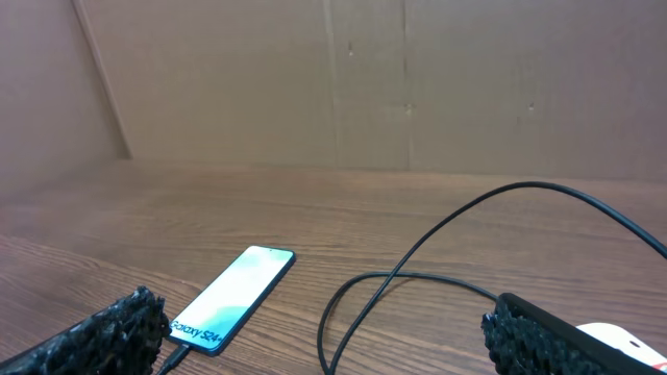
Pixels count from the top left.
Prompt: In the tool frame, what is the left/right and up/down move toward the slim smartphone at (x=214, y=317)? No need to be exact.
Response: It's 12 centimetres to the left and 20 centimetres down.

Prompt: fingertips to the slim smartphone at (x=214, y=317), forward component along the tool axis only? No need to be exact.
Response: The slim smartphone at (x=214, y=317): 19 centimetres.

